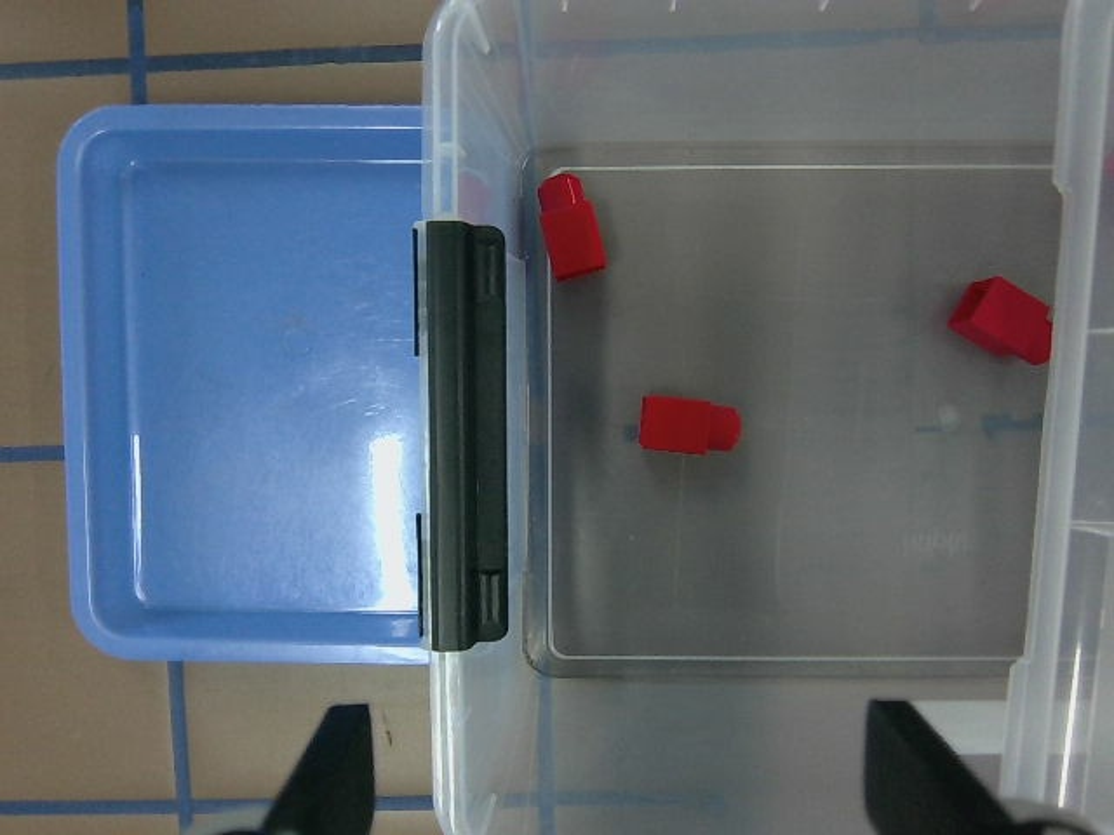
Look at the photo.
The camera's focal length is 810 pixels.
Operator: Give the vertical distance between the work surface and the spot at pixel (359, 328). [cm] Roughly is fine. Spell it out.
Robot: Zero centimetres.
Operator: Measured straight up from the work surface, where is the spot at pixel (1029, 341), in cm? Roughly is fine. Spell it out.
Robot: Three centimetres.
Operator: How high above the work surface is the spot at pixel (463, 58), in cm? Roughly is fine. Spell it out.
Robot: Sixteen centimetres.
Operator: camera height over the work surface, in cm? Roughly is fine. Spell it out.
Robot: Fifty-one centimetres.
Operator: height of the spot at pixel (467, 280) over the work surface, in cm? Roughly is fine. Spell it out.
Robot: Seventeen centimetres.
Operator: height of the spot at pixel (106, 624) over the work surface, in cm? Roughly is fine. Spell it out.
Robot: Two centimetres.
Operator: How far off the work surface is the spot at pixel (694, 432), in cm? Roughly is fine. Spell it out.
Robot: Four centimetres.
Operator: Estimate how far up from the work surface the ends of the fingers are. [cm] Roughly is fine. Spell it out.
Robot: Thirty-five centimetres.
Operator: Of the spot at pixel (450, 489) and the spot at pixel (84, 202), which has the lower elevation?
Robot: The spot at pixel (84, 202).
